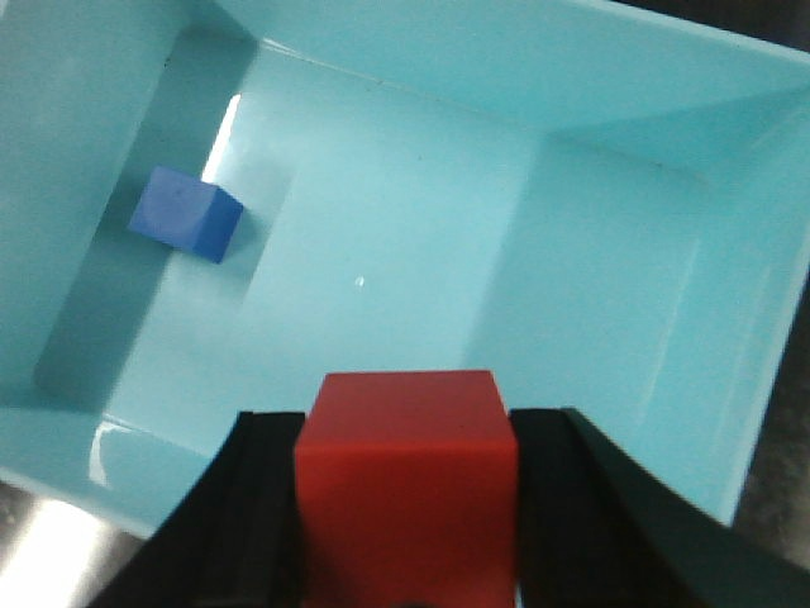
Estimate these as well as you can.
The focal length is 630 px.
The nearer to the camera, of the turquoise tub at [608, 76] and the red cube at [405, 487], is the red cube.
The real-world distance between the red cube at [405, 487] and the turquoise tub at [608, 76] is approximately 22.6 centimeters.
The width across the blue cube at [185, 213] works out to 4.8 centimeters.
